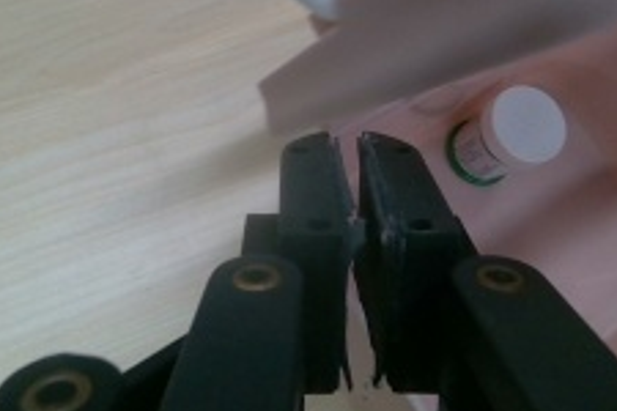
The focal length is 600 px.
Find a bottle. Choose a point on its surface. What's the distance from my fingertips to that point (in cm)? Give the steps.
Where the fingertips would meet: pixel (339, 184), depth ≈ 11.4 cm
Bottle: pixel (511, 138), depth ≈ 28.9 cm
Forward = object depth - fingertip depth = 28.9 - 11.4 = 17.5 cm
Right of the fingertips ≈ 9.9 cm
Down from the fingertips ≈ -1.1 cm
Total distance = √(forward² + right² + down²) = √(17.5² + 9.9² + (-1.1)²) = 20.1 cm
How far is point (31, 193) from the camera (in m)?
0.301
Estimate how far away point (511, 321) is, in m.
0.064
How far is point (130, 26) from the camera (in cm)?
33.7
